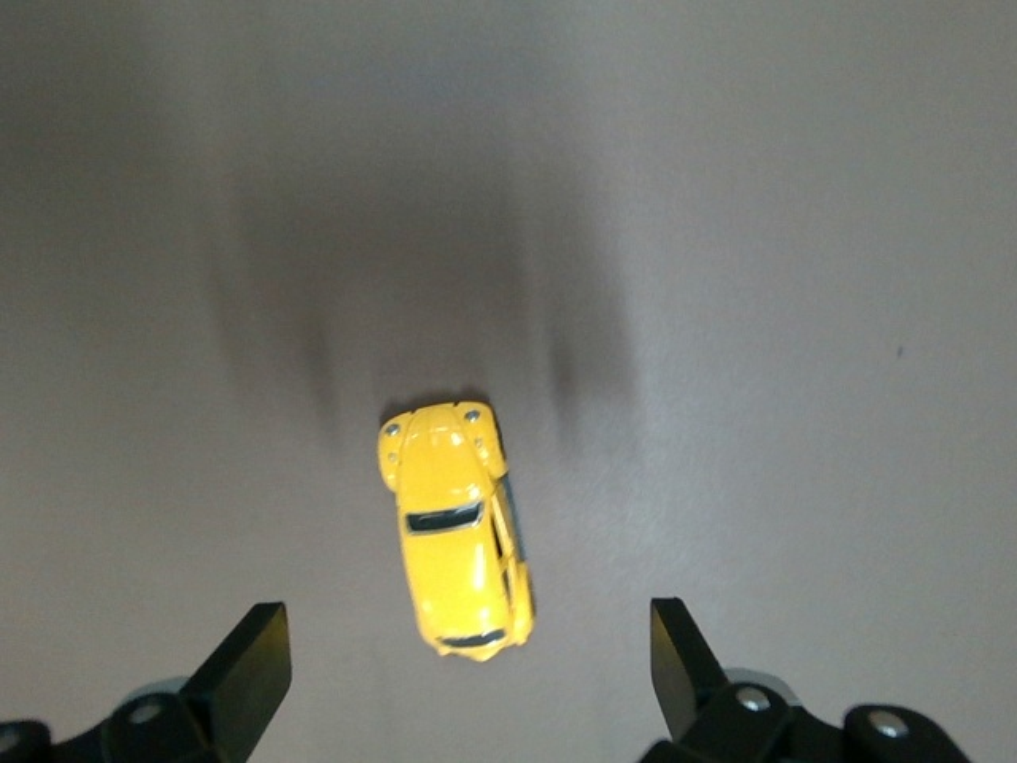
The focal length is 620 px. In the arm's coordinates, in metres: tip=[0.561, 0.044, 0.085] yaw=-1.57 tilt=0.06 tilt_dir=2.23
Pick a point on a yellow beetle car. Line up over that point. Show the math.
Yellow beetle car: pixel (453, 531)
Going straight down, the gripper lands at: (487, 534)
Offset right in the image ~ -0.012 m
Offset up in the image ~ 0.001 m
Image right, in the arm's axes = (cos(yaw), sin(yaw)) = (cos(-1.57), sin(-1.57)) = (0.001, -1.000)
Image up, in the arm's axes = (-sin(yaw), cos(yaw)) = (1.000, 0.001)
Move = offset right * image right + offset up * image up = -0.012 * (0.001, -1.000) + 0.001 * (1.000, 0.001) = (0.001, 0.012) m
Target = tip + move = (0.561, 0.044) + (0.001, 0.012) = (0.562, 0.056) m
Distance to move = sqrt(0.001**2 + 0.012**2) = 0.012 m
Lined up already (within 0.02 m)? 0.012 < 0.02, so yes
